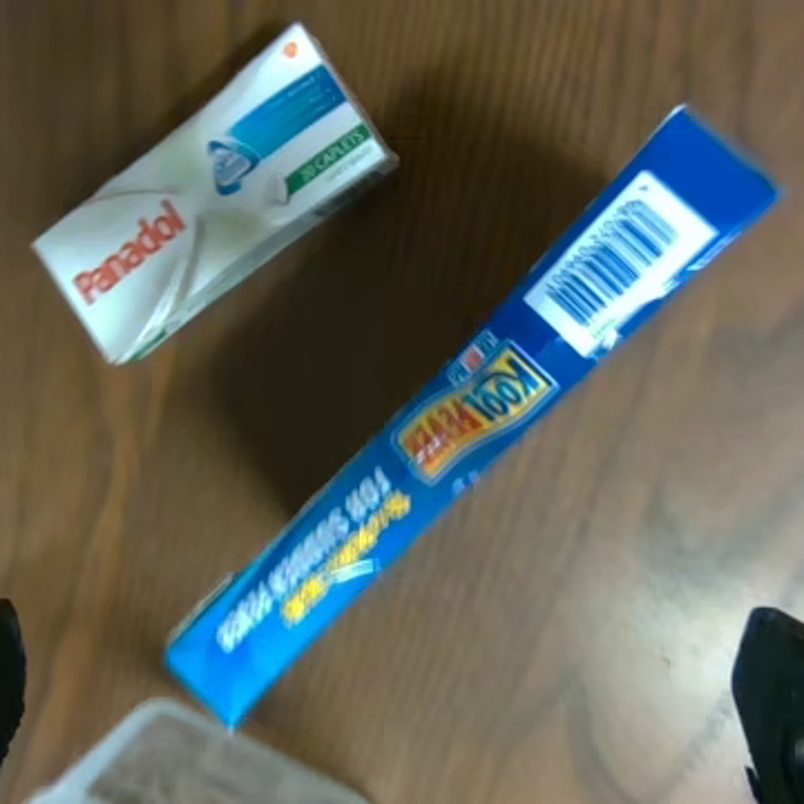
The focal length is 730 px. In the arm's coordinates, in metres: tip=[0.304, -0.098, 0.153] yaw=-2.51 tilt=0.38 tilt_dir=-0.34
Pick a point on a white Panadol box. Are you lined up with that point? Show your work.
White Panadol box: pixel (242, 179)
Where the gripper would land: (443, 527)
Error right in the image ≈ -0.074 m
Error up in the image ≈ 0.088 m
Image right, in the arm's axes = (cos(yaw), sin(yaw)) = (cos(-2.51), sin(-2.51)) = (-0.807, -0.590)
Image up, in the arm's axes = (-sin(yaw), cos(yaw)) = (0.590, -0.807)
Move = error right × image right + error up × image up = -0.074 × (-0.807, -0.590) + 0.088 × (0.590, -0.807) = (0.112, -0.027) m
New position = tip + move = (0.304, -0.098) + (0.112, -0.027) = (0.416, -0.125) m
Distance to move = √(0.112² + (-0.027)²) = 0.115 m
Lined up (within 0.02 m)? 0.115 ≥ 0.02, so no
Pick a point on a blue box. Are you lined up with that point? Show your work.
Blue box: pixel (684, 199)
Where the gripper would land: (443, 527)
Error right in the image ≈ 0.045 m
Error up in the image ≈ 0.067 m
Image right, in the arm's axes = (cos(yaw), sin(yaw)) = (cos(-2.51), sin(-2.51)) = (-0.807, -0.590)
Image up, in the arm's axes = (-sin(yaw), cos(yaw)) = (0.590, -0.807)
Move = error right × image right + error up × image up = 0.045 × (-0.807, -0.590) + 0.067 × (0.590, -0.807) = (0.003, -0.081) m
New position = tip + move = (0.304, -0.098) + (0.003, -0.081) = (0.307, -0.179) m
Distance to move = √(0.003² + (-0.081)²) = 0.081 m
Lined up (within 0.02 m)? 0.081 ≥ 0.02, so no
